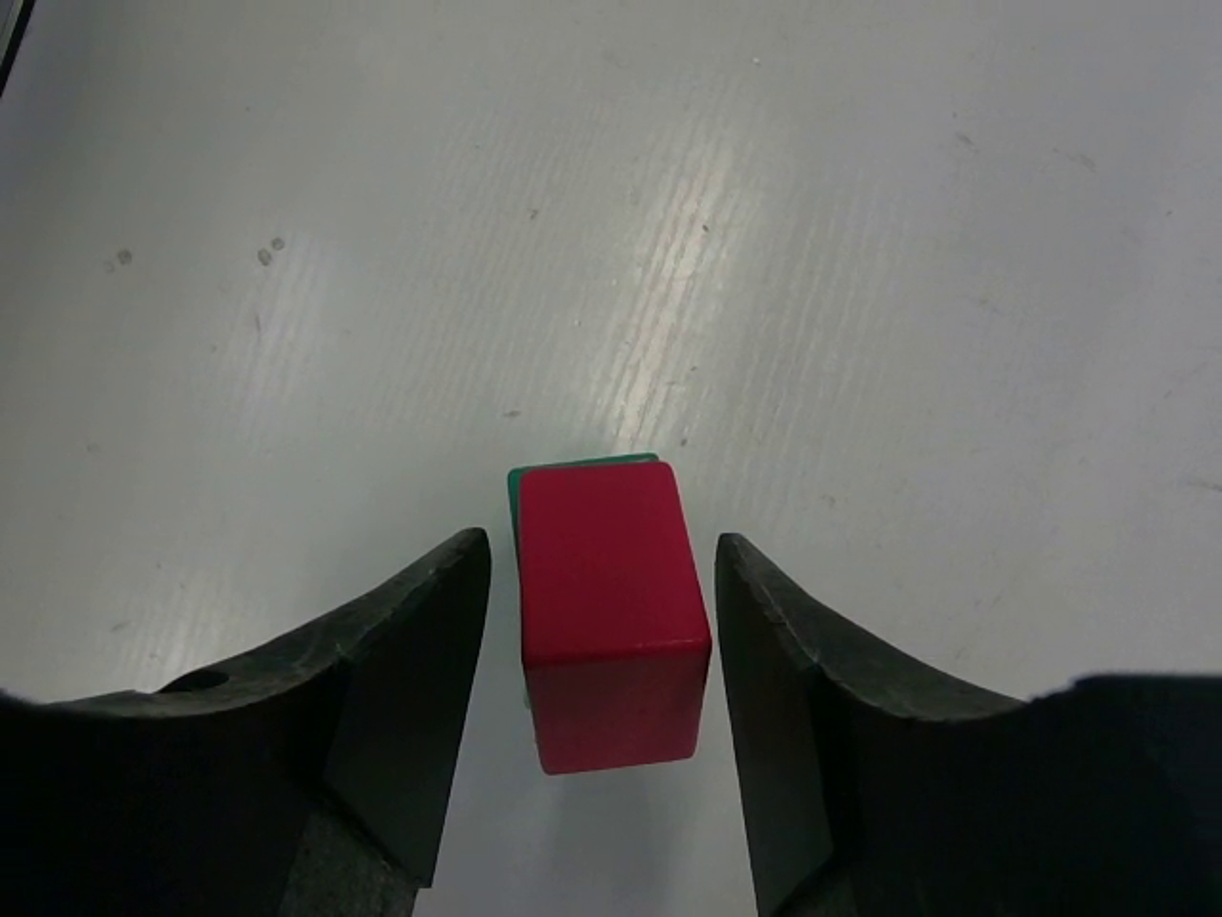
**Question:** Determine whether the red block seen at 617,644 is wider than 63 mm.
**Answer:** no

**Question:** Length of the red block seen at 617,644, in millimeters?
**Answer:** I make the red block seen at 617,644 about 57 mm.

